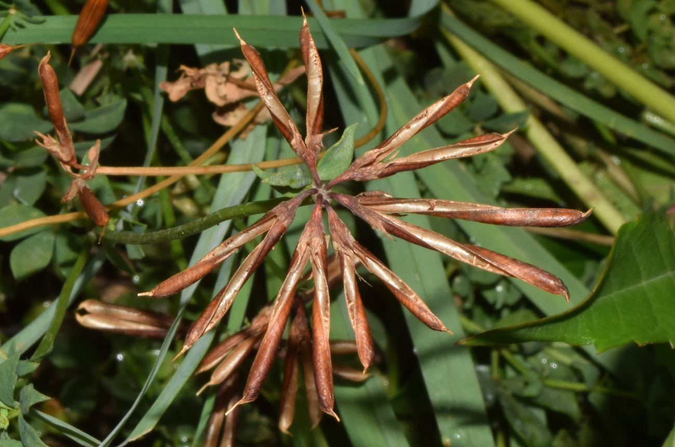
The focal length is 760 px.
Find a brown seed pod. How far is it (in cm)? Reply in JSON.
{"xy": [56, 113], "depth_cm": 8.9}
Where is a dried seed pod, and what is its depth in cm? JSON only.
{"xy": [474, 211], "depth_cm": 8.3}
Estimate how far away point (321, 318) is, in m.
0.082
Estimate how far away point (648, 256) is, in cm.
11.1
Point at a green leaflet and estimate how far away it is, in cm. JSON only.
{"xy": [337, 155], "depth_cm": 8.5}
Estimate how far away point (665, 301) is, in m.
0.109
